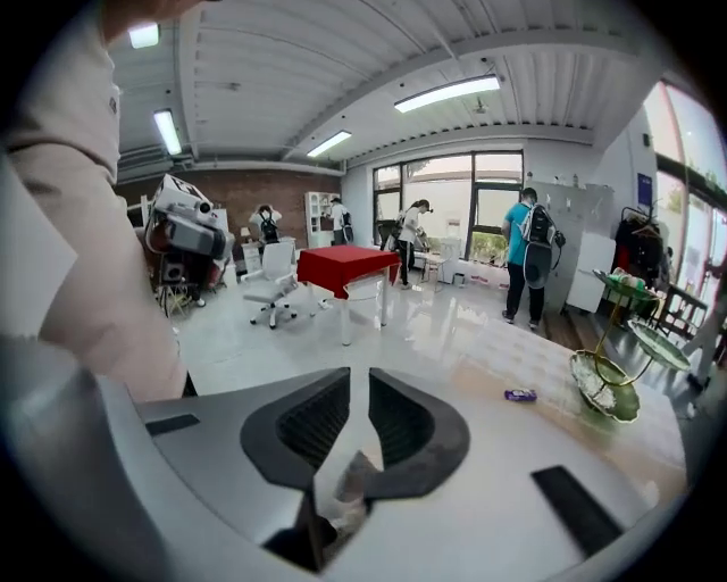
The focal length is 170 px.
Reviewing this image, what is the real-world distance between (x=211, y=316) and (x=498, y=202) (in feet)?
16.285

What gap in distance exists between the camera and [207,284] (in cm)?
19.8

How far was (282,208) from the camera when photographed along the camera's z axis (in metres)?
3.879

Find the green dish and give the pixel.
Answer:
[601,391]

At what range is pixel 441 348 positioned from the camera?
1.468 meters

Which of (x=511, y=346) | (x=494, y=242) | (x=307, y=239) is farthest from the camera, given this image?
(x=307, y=239)

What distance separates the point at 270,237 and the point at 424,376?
333.2cm

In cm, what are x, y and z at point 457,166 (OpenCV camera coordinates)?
(194.7, -240.1, 277.0)

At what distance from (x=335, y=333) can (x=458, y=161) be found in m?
3.829

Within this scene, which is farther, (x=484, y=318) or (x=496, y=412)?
(x=484, y=318)

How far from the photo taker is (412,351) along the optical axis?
56.89 inches

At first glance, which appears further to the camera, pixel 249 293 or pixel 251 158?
pixel 251 158

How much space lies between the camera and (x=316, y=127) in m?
2.159

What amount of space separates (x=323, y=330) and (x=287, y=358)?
494 millimetres

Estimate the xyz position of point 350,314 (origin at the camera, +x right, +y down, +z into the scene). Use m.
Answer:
(-0.113, 0.336, 2.080)

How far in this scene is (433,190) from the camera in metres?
3.297

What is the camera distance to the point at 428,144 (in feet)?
8.782

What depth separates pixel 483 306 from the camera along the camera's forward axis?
2.186m
